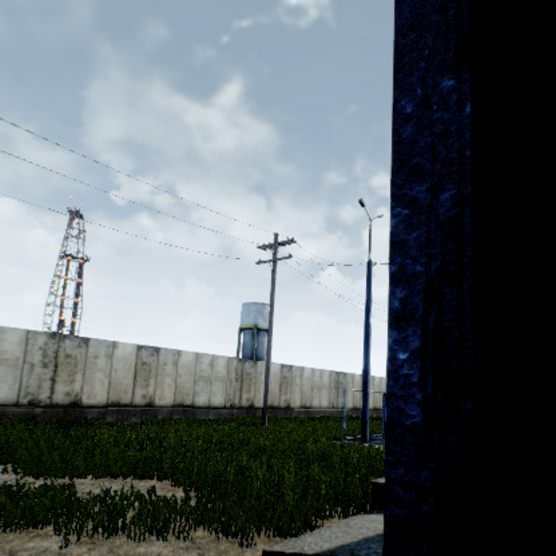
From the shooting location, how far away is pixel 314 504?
7.30 meters

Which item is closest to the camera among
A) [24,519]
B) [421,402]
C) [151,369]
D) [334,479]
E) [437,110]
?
[421,402]

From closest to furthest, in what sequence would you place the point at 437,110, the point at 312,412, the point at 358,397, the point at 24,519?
the point at 437,110, the point at 24,519, the point at 312,412, the point at 358,397

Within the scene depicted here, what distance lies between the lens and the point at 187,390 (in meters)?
21.7

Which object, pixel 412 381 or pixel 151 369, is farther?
pixel 151 369

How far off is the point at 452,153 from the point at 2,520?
23.2 feet

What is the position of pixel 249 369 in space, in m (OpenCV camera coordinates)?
(-1.75, 5.67, 25.54)

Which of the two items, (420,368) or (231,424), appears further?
(231,424)

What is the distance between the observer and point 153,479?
29.4 ft

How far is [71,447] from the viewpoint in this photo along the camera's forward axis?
11.2 meters

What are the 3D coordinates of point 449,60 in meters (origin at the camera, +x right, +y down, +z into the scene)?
(0.47, -0.59, 1.28)

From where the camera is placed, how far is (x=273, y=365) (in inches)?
1077

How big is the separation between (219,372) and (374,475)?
563 inches

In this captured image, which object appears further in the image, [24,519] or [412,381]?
[24,519]

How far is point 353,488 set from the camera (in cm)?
842

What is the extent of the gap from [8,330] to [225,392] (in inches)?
464

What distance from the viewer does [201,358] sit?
74.5 feet

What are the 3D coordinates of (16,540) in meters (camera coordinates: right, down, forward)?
(-3.44, 3.47, 5.17)

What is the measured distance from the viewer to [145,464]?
940 cm

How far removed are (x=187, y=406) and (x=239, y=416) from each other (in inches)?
157

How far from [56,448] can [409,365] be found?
40.4 ft

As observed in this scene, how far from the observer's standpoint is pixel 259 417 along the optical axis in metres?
23.8

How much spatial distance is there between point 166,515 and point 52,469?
154 inches
